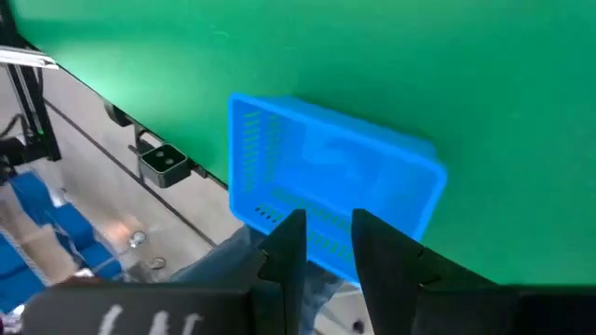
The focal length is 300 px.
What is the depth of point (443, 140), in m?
0.206
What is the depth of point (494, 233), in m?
0.213
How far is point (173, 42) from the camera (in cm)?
31.6
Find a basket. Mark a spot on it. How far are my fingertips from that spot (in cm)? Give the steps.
Where the fingertips would meet: pixel (327, 220), depth: about 10.9 cm
Basket: pixel (336, 181), depth: about 26.8 cm
Forward = object depth - fingertip depth = 26.8 - 10.9 = 15.9 cm
Right of the fingertips: about 2.3 cm
Down from the fingertips: about -0.7 cm
Straight-line distance = sqrt(forward^2 + right^2 + down^2) = sqrt(15.9^2 + 2.3^2 + (-0.7)^2) = 16.1 cm
